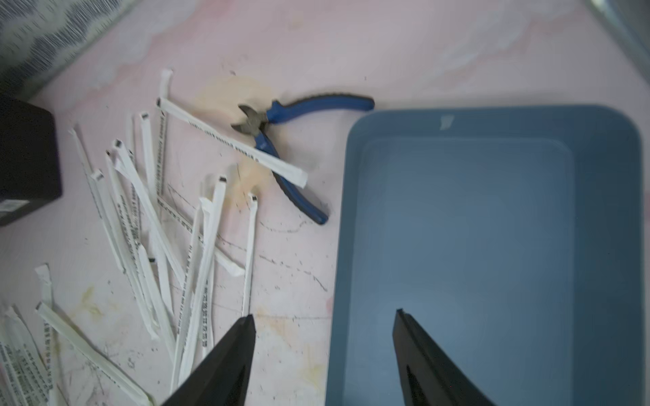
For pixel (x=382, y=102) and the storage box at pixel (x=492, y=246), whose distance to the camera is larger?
Pixel (x=382, y=102)
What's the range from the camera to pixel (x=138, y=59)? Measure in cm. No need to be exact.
About 34 cm
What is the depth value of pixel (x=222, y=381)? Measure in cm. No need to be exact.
About 7 cm
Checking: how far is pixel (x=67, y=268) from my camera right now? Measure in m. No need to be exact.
About 0.33 m
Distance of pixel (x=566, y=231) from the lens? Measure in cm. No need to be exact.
About 18 cm
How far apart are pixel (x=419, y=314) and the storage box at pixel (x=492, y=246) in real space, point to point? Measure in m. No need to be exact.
About 0.08 m
